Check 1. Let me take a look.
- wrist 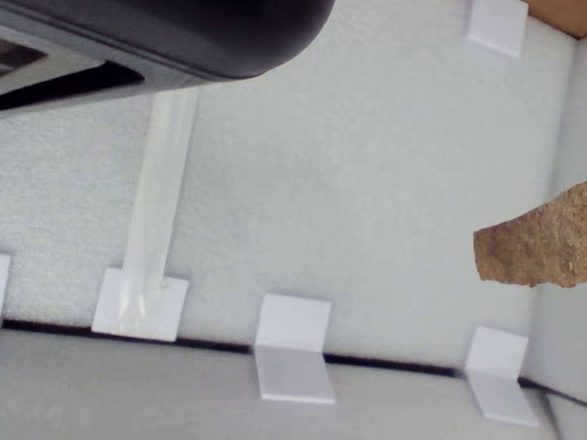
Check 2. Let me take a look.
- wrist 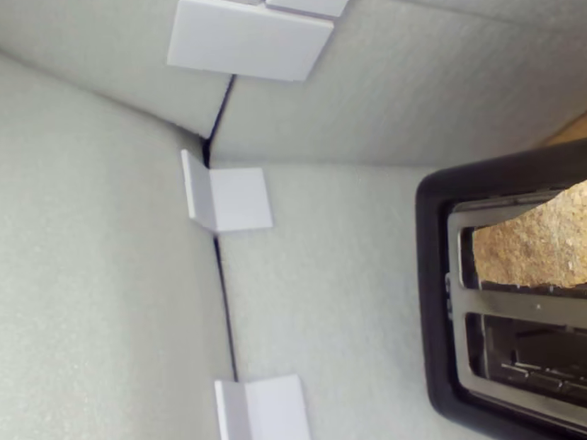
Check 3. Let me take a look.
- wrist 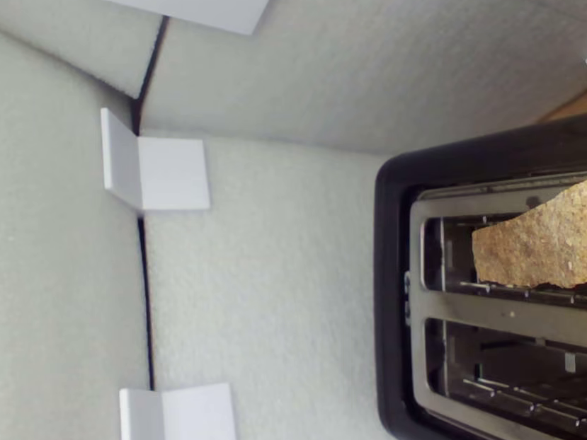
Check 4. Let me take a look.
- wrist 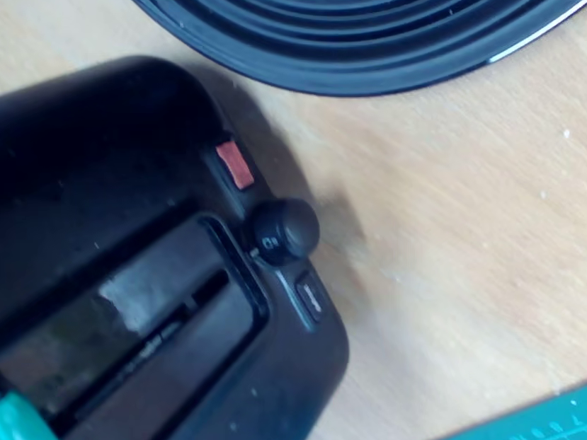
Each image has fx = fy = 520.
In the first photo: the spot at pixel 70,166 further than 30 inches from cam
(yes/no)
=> no
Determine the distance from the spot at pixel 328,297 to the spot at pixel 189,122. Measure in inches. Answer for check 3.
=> 9.0 inches
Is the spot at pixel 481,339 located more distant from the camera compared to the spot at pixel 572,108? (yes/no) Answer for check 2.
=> no
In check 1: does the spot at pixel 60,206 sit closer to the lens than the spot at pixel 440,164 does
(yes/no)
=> yes
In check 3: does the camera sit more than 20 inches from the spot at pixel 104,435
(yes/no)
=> no
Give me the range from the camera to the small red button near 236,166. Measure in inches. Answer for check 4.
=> 11.3 inches
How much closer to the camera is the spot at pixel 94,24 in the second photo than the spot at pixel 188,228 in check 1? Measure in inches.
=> 4.2 inches
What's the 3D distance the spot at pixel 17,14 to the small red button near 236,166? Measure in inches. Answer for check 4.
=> 9.6 inches
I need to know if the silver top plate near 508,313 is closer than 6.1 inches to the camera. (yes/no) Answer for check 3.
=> no
